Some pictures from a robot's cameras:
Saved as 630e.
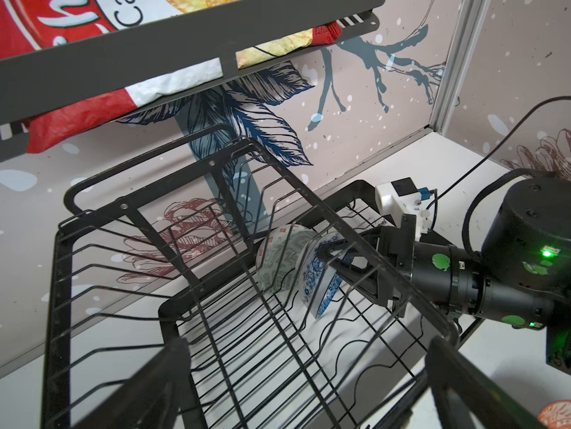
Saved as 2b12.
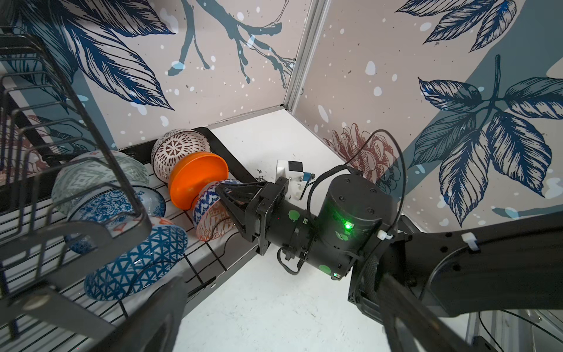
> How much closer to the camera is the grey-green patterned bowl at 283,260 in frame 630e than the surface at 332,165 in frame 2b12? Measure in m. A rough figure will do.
0.25 meters
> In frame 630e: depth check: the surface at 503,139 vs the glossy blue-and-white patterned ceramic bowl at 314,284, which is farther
the surface at 503,139
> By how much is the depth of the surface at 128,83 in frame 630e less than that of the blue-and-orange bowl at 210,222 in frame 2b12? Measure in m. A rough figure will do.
0.14 meters
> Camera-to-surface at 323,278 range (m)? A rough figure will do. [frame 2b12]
approx. 0.38 meters
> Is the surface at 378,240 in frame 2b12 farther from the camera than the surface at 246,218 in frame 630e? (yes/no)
no
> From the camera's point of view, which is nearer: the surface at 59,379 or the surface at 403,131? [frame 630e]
the surface at 59,379
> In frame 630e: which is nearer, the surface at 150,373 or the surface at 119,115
the surface at 150,373
